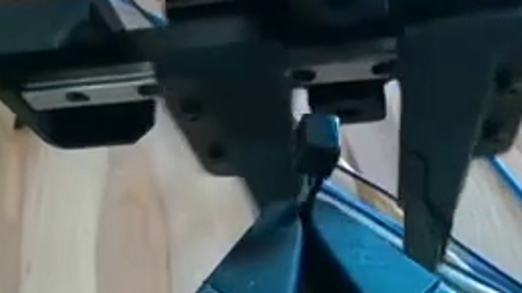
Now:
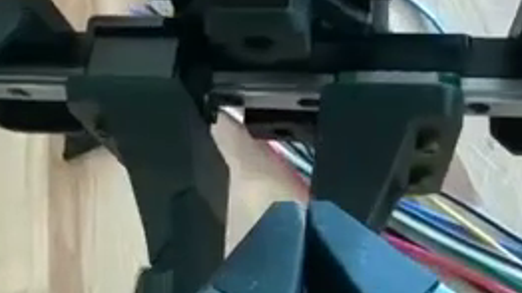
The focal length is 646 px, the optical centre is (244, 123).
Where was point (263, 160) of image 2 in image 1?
hidden
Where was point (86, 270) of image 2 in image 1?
[26, 242]
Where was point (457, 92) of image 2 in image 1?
moved
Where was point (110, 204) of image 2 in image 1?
[59, 178]
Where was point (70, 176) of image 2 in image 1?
[17, 144]
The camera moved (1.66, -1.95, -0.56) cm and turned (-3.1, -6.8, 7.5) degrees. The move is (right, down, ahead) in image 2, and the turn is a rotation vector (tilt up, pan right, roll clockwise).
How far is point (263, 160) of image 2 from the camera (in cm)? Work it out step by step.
Match in image 1: hidden, so can't triangulate
Estimated depth ≈ 28.0 cm
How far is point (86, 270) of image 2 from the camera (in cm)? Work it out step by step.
Match in image 1: (26, 242)
Lens distortion: small
With the camera's turn undone = (26, 242) rotated by (3.1, 6.8, -7.5) degrees = (124, 225)
Shift in y = 225 - 270 = -45 px
Pixels from centre = 225 - 123 = 102 px
Depth = (focal length * move down - pixels from centre * move ahead) / shift = (646 * (-1.95) - 102 * (-0.56)) / (-45) = (-1259.7 - (-57.12)) / (-45) = -1202.58 / (-45) = 26.7 cm
